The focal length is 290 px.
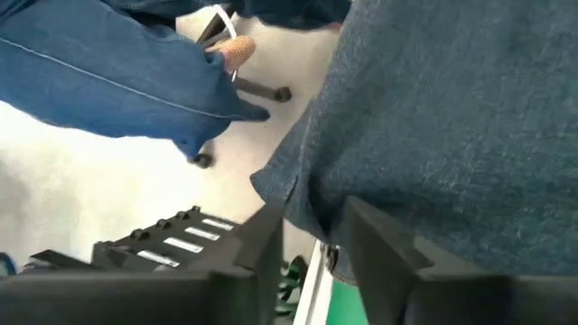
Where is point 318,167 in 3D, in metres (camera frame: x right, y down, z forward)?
(0.011, 0.002, 0.109)

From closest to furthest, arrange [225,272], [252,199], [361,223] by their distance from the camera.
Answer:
[225,272] < [361,223] < [252,199]

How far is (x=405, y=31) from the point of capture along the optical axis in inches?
4.00

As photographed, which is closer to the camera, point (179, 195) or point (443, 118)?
point (443, 118)

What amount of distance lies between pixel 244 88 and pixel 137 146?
568mm

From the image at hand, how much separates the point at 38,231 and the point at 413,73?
6.216 feet

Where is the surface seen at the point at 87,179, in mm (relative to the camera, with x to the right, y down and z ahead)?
(-930, 74, 1333)

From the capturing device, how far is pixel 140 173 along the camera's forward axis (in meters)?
1.265

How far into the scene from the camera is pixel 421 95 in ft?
0.341

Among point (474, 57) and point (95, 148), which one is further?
point (95, 148)

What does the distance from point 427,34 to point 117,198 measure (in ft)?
4.825

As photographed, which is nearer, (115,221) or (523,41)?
(523,41)

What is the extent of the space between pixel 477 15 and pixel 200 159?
1133 mm

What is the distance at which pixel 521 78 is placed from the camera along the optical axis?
9.9 centimetres

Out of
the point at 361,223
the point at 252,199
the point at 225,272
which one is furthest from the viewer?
the point at 252,199

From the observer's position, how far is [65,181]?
136.1 centimetres

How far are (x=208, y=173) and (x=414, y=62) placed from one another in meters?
1.156

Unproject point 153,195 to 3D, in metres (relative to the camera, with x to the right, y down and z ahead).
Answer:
(-0.586, 0.140, 1.263)

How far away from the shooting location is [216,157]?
117.6cm

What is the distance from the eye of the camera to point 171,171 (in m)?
1.231

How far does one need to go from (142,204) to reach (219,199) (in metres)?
0.378

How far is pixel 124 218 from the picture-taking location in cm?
131.0

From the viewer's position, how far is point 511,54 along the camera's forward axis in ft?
0.328
